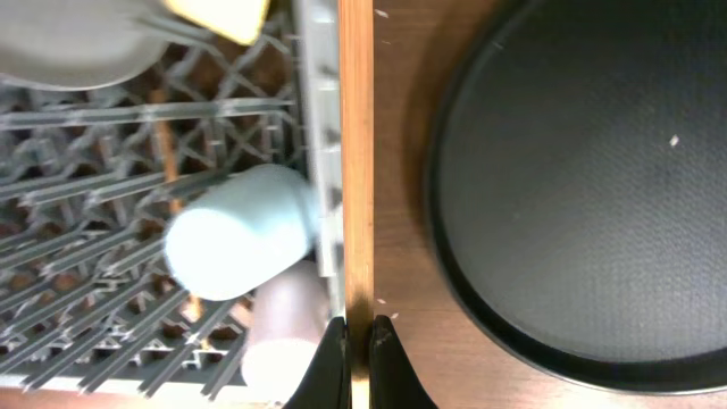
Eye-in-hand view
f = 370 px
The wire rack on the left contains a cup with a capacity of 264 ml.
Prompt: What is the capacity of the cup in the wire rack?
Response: The capacity of the cup is 264 ml.

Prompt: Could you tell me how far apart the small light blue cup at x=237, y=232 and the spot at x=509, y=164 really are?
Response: 212 millimeters

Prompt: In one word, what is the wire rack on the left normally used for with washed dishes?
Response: Drying

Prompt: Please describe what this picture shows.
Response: A gripper holds a thin, light wooden stick above a wooden surface, with a rack of cups and other items on the left and a large round black dish on the right.

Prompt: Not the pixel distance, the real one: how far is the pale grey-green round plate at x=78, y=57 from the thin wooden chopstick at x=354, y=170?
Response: 240 millimeters

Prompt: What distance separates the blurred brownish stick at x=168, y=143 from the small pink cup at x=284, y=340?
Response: 191 millimeters

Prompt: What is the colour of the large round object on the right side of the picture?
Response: The large round object is black.

